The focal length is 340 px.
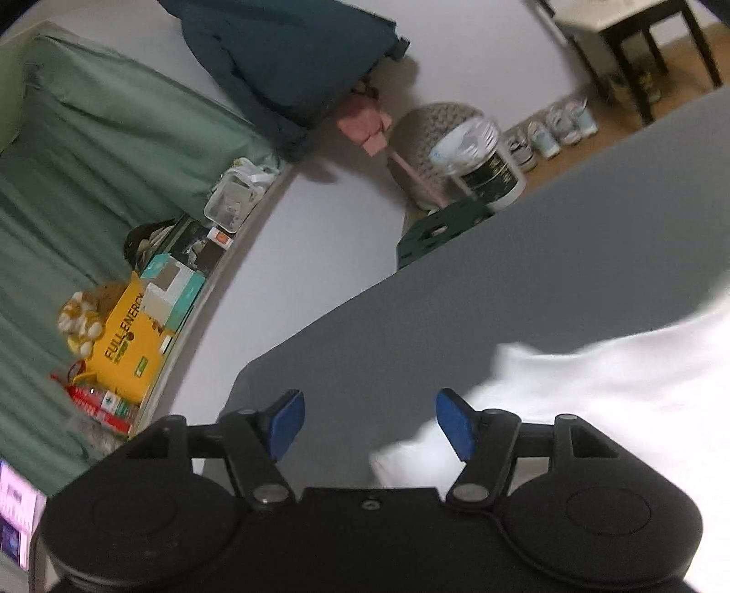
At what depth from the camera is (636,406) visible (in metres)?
0.12

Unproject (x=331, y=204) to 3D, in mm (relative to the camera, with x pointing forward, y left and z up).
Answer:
(1100, 143, 374)

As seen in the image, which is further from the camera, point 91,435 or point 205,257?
point 205,257

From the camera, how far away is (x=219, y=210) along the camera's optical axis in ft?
3.47

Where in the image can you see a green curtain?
(91, 183)

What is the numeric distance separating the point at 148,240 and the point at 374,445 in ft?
3.84

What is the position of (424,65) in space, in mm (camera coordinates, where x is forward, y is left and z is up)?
(1064, -196, 979)

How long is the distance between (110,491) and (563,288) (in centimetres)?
21.8

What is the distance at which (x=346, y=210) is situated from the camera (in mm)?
1142

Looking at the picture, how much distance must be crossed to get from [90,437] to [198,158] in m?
0.94

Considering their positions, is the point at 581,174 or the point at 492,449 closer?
the point at 492,449

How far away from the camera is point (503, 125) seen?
1196mm

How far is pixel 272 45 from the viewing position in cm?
74.5

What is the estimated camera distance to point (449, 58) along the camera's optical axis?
1.03m

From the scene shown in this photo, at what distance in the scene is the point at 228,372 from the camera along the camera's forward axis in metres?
0.66

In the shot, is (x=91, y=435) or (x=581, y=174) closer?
(x=581, y=174)

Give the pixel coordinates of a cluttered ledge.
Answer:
(151, 310)

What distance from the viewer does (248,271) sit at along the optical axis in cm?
79.4

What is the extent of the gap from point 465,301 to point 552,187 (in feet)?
0.38
